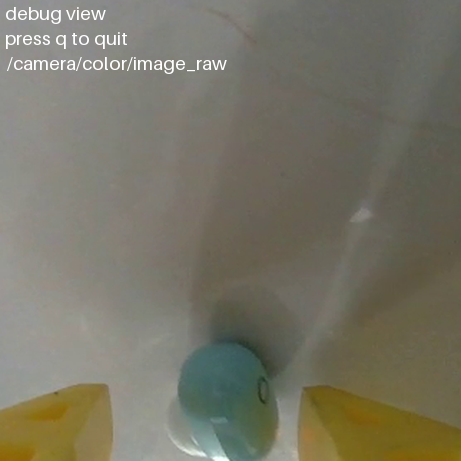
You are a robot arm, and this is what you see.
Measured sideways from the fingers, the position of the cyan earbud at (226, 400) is 0.003 meters to the right.
